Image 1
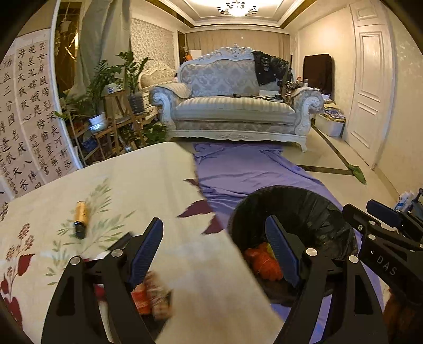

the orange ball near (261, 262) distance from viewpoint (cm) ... 32
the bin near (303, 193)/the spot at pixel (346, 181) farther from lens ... spot at pixel (346, 181)
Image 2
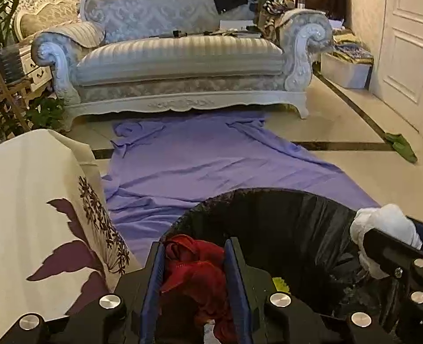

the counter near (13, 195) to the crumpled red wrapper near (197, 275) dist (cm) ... 23
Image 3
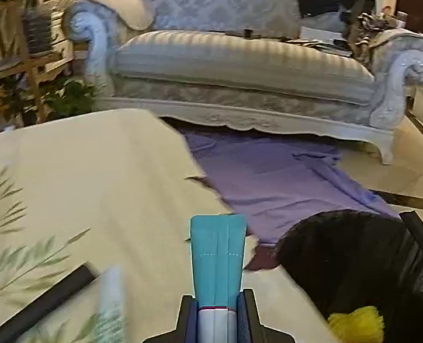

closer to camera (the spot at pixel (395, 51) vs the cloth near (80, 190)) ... cloth near (80, 190)
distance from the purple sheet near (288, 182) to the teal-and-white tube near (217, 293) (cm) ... 142
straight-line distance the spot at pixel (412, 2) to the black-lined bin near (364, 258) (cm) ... 393
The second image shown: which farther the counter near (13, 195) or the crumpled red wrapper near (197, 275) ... counter
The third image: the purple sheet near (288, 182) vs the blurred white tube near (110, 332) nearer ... blurred white tube
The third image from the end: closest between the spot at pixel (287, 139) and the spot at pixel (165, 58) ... spot at pixel (287, 139)
